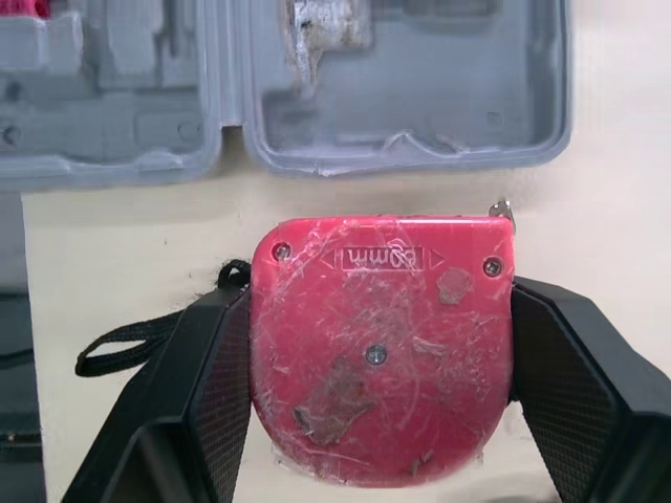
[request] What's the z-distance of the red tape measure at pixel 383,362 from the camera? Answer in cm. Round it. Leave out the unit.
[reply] 9
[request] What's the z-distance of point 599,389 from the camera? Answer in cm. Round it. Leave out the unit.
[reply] 6
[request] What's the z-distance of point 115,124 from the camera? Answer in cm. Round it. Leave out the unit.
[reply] 16
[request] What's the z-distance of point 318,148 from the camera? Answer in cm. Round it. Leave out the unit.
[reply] 16
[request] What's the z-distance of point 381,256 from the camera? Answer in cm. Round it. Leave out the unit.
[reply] 9
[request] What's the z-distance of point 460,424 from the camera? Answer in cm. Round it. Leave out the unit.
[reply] 9
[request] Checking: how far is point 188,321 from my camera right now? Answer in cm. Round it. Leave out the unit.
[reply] 8
